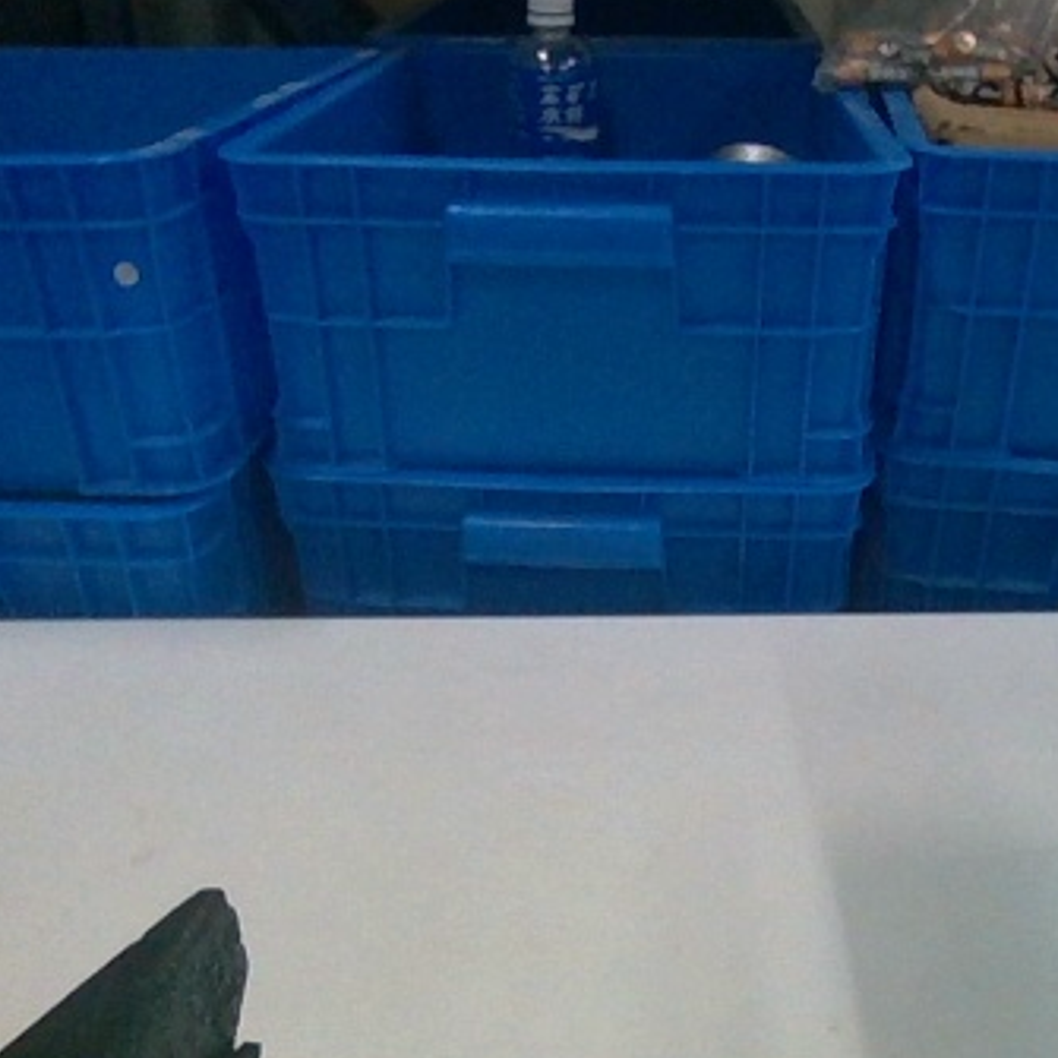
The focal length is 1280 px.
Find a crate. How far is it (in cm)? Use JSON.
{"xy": [652, 311], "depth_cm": 59.7}
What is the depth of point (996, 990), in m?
0.415
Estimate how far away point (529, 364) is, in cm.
61.2
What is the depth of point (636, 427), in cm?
62.9
